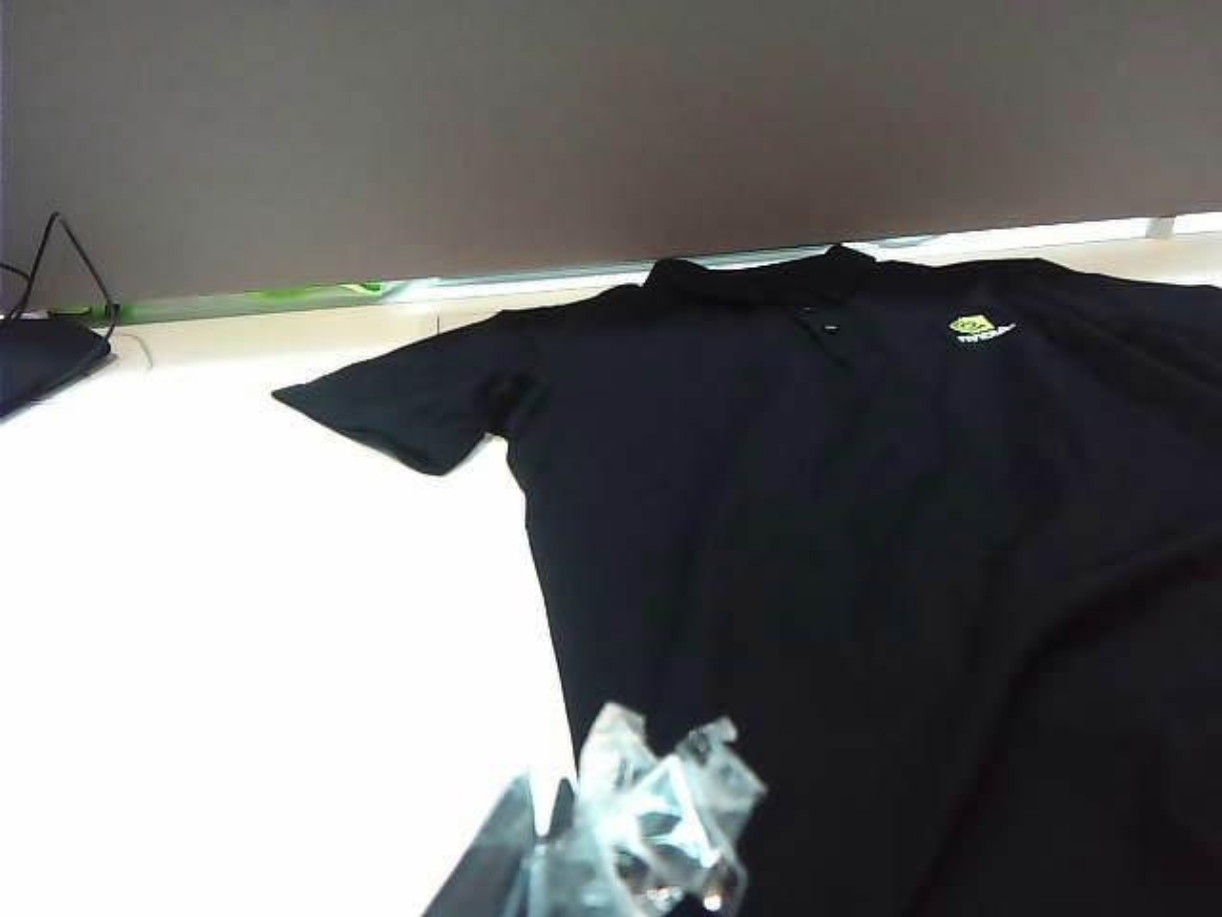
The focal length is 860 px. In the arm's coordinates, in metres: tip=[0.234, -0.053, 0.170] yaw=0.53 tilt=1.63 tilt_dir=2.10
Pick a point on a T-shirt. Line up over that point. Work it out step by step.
T-shirt: at (884, 514)
Spot straight below the gripper: below the picture
Gap right in the picture ~ 0.122 m
Gap up in the picture ~ 0.293 m
Picture right, in the arm's axes = (cos(yaw), sin(yaw)) = (cos(0.53), sin(0.53)) = (0.863, 0.506)
Picture up, in the arm's axes = (-sin(yaw), cos(yaw)) = (-0.506, 0.863)
Move = gap right * picture right + gap up * picture up = 0.122 * (0.863, 0.506) + 0.293 * (-0.506, 0.863) = (-0.043, 0.315) m
Goal = tip + move = (0.234, -0.053) + (-0.043, 0.315) = (0.191, 0.262) m
Distance to move = sqrt((-0.043)**2 + 0.315**2) = 0.318 m
Lined up to begin with (within 0.02 m)? 0.318 >= 0.02, so no
